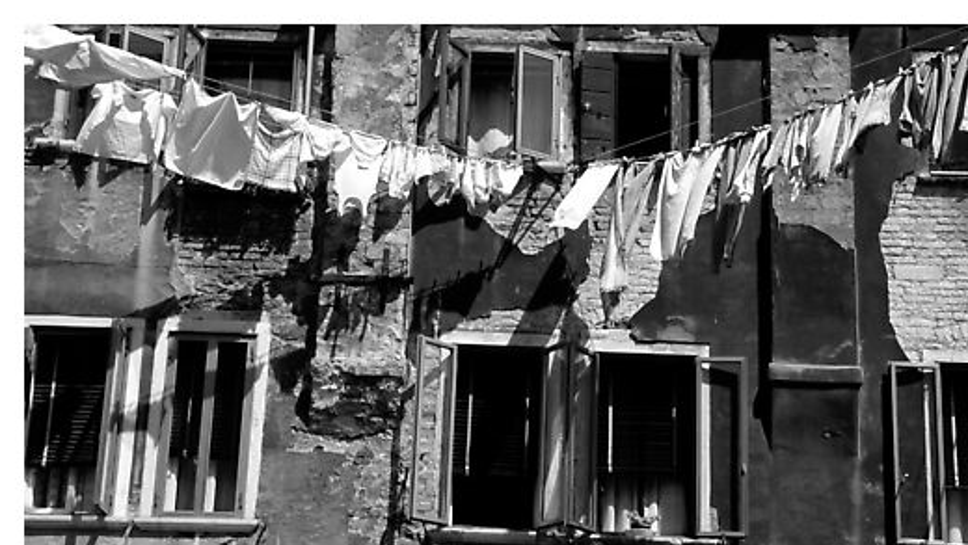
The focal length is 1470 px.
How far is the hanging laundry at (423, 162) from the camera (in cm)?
1114.8
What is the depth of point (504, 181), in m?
11.344
